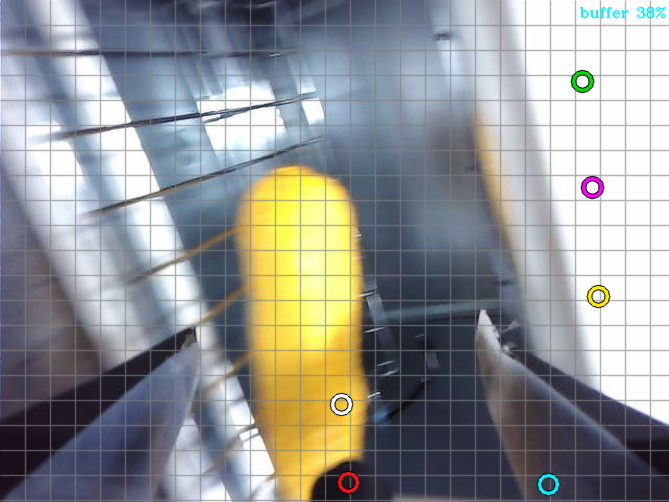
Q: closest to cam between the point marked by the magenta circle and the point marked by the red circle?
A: the point marked by the red circle
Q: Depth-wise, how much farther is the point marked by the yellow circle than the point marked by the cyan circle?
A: about 7.8 centimetres
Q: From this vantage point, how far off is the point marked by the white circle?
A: about 19.6 centimetres
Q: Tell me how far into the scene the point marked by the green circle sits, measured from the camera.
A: about 14.3 centimetres
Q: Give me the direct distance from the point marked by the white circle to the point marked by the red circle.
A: about 9.4 centimetres
